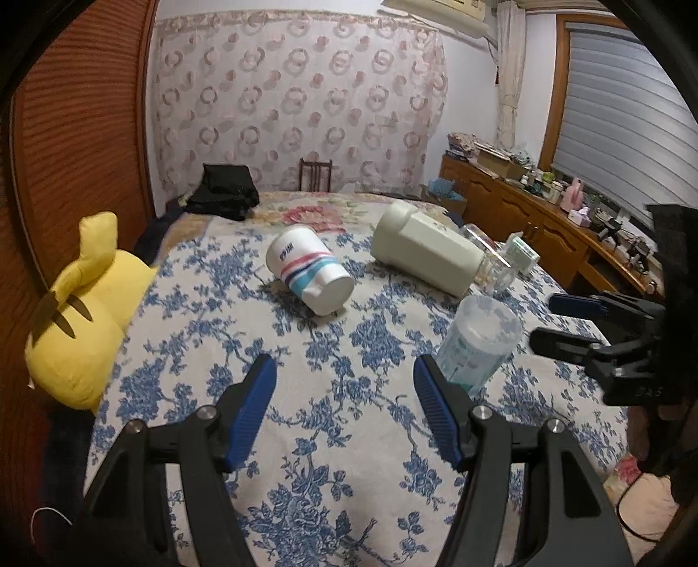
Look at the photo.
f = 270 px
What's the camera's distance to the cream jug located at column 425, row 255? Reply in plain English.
31.5 centimetres or so.

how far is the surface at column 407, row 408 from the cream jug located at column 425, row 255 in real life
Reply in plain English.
They're about 18.4 centimetres apart.

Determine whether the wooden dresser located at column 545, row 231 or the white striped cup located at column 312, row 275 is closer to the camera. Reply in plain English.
The white striped cup.

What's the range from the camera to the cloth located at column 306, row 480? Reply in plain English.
15.0 centimetres, roughly.

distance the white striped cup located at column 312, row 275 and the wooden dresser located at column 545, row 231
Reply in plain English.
Just about 150.5 centimetres.

